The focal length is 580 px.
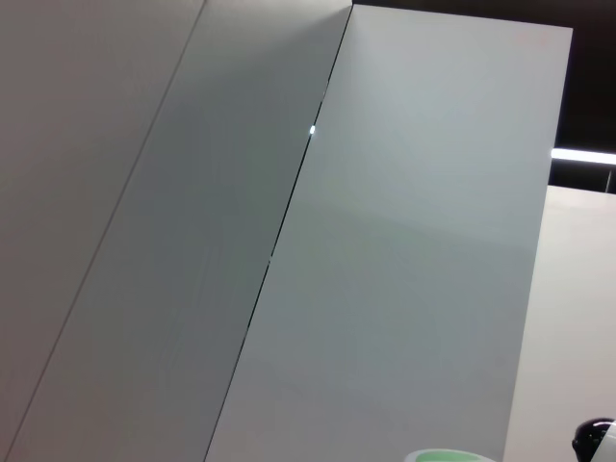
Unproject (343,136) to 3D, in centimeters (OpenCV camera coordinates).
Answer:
(7.5, -17.4, 104.8)

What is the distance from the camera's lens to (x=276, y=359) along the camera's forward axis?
90.2 cm

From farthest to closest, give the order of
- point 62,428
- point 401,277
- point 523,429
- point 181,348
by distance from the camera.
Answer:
point 523,429 → point 401,277 → point 181,348 → point 62,428

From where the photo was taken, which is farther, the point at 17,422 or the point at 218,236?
the point at 218,236

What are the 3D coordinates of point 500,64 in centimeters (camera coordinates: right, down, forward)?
(35.4, -30.0, 105.3)

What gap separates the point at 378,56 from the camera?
1101 mm

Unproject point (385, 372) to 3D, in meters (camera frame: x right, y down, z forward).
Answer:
(0.124, 0.205, 0.866)

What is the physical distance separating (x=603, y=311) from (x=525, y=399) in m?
0.55

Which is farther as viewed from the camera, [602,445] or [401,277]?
[602,445]

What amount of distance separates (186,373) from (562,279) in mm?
2423

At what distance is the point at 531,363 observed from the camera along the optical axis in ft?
8.60

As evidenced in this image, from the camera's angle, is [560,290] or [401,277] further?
[560,290]

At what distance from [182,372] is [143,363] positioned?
0.10 meters

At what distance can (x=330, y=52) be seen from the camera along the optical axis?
1080 millimetres

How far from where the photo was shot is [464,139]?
3.303 ft

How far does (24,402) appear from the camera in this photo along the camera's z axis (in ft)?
1.65

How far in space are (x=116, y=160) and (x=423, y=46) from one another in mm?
721

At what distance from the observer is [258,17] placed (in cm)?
79.6

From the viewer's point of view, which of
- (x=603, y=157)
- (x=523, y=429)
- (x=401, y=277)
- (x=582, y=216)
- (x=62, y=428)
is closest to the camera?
(x=62, y=428)

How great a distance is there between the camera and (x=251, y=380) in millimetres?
896

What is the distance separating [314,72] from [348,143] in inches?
5.38

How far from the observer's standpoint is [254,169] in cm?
85.7

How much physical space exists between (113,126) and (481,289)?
594mm
